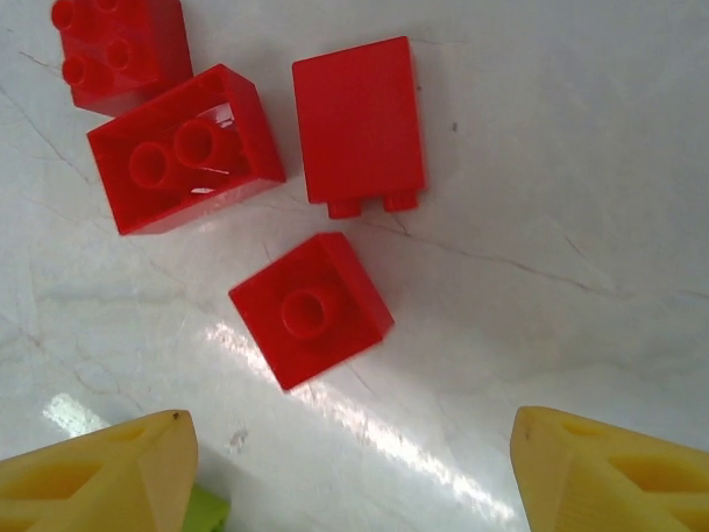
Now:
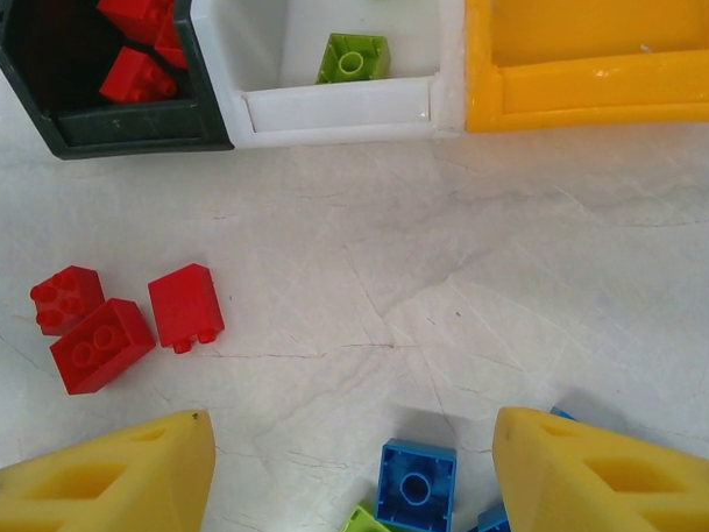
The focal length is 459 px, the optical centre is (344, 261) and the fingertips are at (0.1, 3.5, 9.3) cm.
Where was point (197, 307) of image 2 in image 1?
[394, 136]
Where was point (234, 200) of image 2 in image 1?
out of view
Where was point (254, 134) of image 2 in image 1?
out of view
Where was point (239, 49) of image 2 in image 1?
out of view
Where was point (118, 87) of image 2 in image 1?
out of view
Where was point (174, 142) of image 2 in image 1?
out of view
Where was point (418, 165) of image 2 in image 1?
out of view
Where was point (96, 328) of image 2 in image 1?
[180, 122]
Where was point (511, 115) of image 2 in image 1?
out of view
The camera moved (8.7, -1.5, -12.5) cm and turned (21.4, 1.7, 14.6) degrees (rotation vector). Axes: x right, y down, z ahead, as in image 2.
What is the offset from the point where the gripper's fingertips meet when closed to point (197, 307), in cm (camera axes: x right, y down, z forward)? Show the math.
In image 1: (394, 136)
Lens distortion: small
Corrected for the turn = (394, 136) rotated by (-21.4, -1.7, -14.6) degrees = (368, 302)
Shift in x = 368 - 197 = 171 px
Pixels from centre = 368 - 344 = 24 px
Depth = (focal length * move right - pixels from centre * move ahead) / shift = (459 * 8.7 - 24 * (-12.5)) / 171 = (3993.3 - (-300)) / 171 = 4293.3 / 171 = 25.1 cm
Right of the camera = (x - centre x) * depth / focal length = (197 - 344) * 25.1 / 459 = -8.0 cm
Down from the camera = (y - centre y) * depth / focal length = (307 - 261) * 25.1 / 459 = 2.5 cm
From the fingertips = (right, down, depth) - fingertips = (-8.0, 2.5, 25.1) - (0.1, 3.5, 9.3) = (-8.1, -1.0, 15.8) cm
Between the fingers? no
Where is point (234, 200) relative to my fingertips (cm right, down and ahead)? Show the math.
In image 1: out of view, so can't triangulate
Depth by eye ≈ 27.1 cm
Right of the camera = (x - centre x) * depth / focal length = (234 - 344) * 27.1 / 459 = -6.5 cm
Down from the camera = (y - centre y) * depth / focal length = (200 - 261) * 27.1 / 459 = -3.6 cm
From the fingertips = (right, down, depth) - fingertips = (-6.5, -3.6, 27.1) - (0.1, 3.5, 9.3) = (-6.6, -7.1, 17.8) cm
Between the fingers? no
